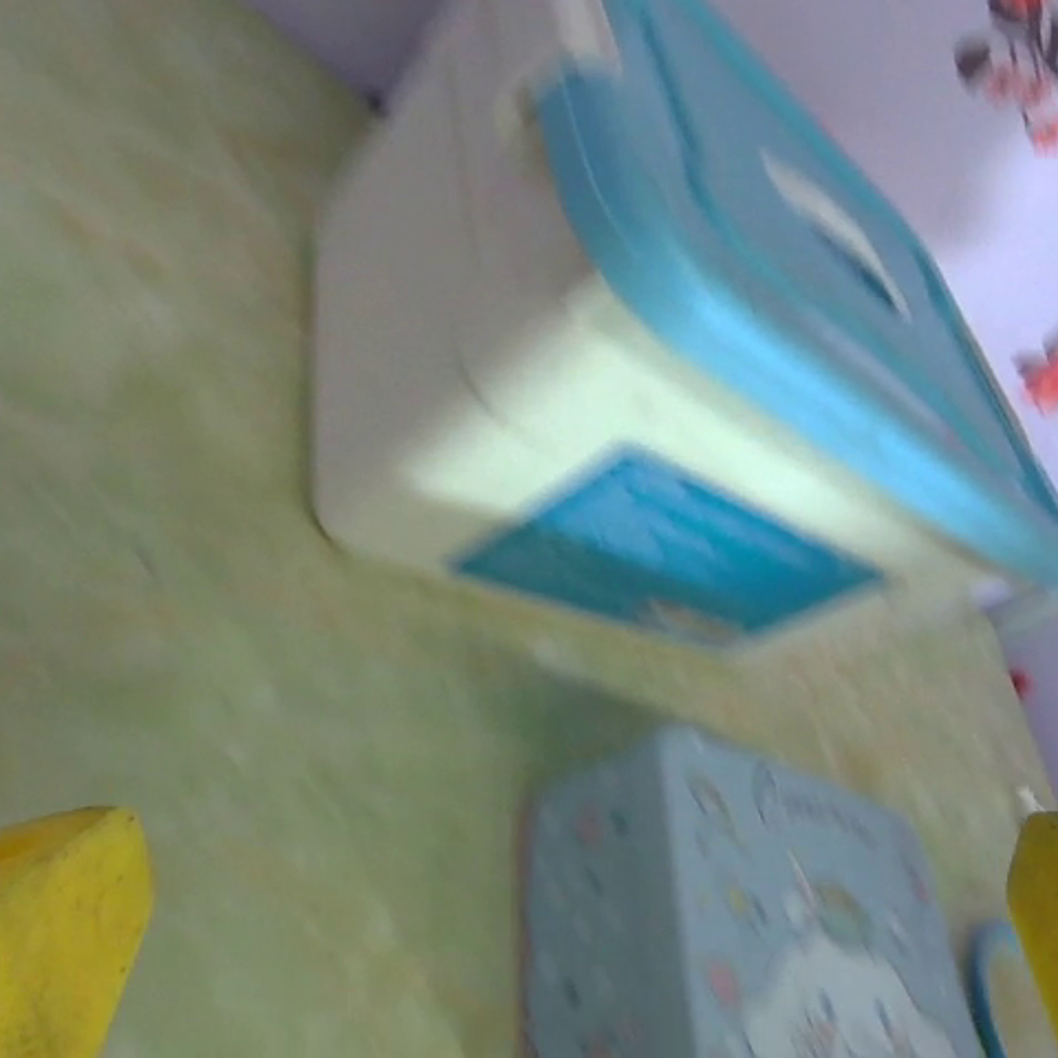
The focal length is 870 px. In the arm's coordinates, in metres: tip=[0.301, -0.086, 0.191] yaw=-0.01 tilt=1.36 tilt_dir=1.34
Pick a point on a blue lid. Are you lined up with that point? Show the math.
Blue lid: at (721, 270)
Going straight down, the gripper lands at: (13, 1055)
Error right in the picture ~ 0.041 m
Error up in the picture ~ 0.153 m
Picture right, in the arm's axes = (cos(yaw), sin(yaw)) = (cos(-0.01), sin(-0.01)) = (1.000, -0.010)
Picture up, in the arm's axes = (-sin(yaw), cos(yaw)) = (0.010, 1.000)
Move = error right * picture right + error up * picture up = 0.041 * (1.000, -0.010) + 0.153 * (0.010, 1.000) = (0.043, 0.153) m
Goal = tip + move = (0.301, -0.086) + (0.043, 0.153) = (0.344, 0.067) m
Distance to move = sqrt(0.043**2 + 0.153**2) = 0.159 m
Lined up (within 0.02 m)? 0.159 >= 0.02, so no
